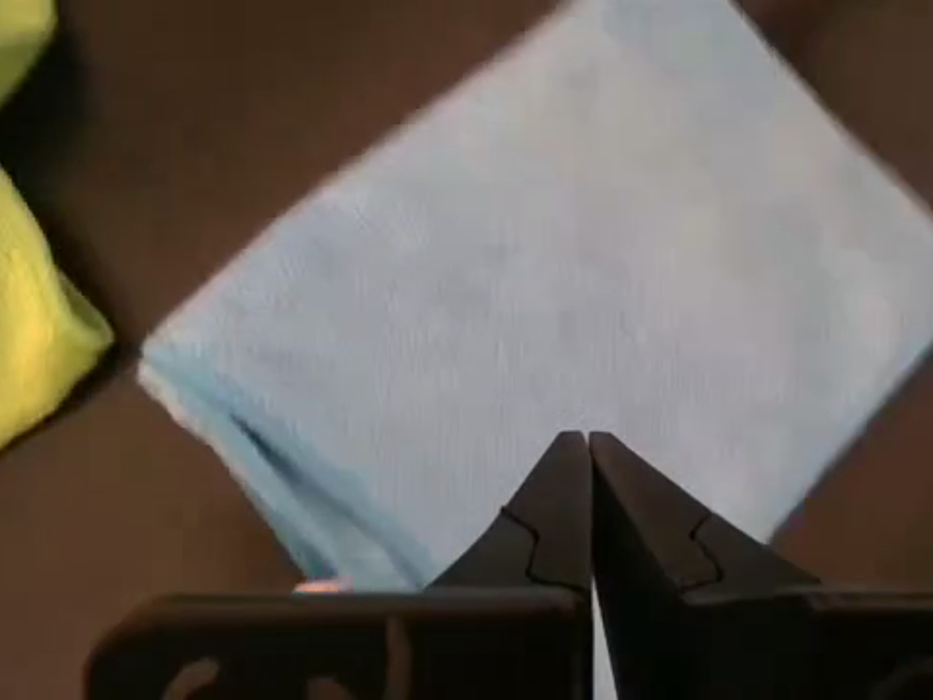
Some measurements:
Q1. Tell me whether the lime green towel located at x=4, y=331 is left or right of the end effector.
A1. Left.

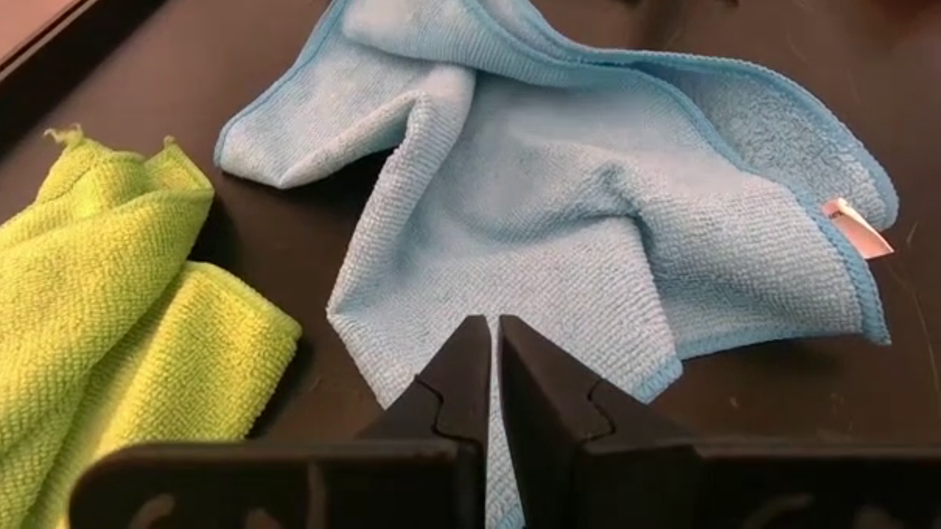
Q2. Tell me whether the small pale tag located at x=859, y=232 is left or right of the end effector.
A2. Right.

